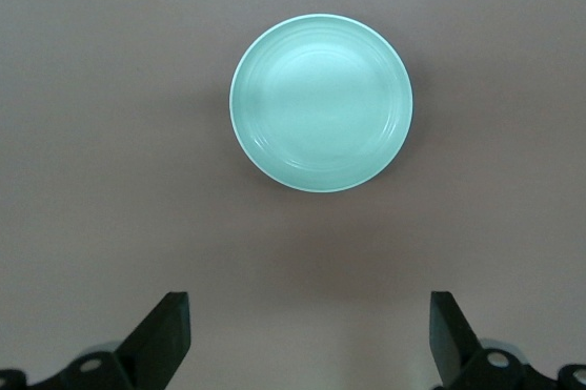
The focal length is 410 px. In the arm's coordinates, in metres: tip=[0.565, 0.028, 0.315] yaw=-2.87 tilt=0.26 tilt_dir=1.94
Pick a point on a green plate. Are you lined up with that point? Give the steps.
Green plate: at (323, 95)
Spot straight below the gripper: (320, 106)
Gap right in the image ≈ 0.004 m
Gap up in the image ≈ 0.013 m
Image right, in the arm's axes = (cos(yaw), sin(yaw)) = (cos(-2.87), sin(-2.87)) = (-0.963, -0.268)
Image up, in the arm's axes = (-sin(yaw), cos(yaw)) = (0.268, -0.963)
Move = gap right * image right + gap up * image up = 0.004 * (-0.963, -0.268) + 0.013 * (0.268, -0.963) = (0.000, -0.014) m
Goal = tip + move = (0.565, 0.028) + (0.000, -0.014) = (0.565, 0.014) m
Distance to move = sqrt(0.000^2 + (-0.014)^2) = 0.014 m
Lined up (within 0.02 m)? 0.014 < 0.02, so yes
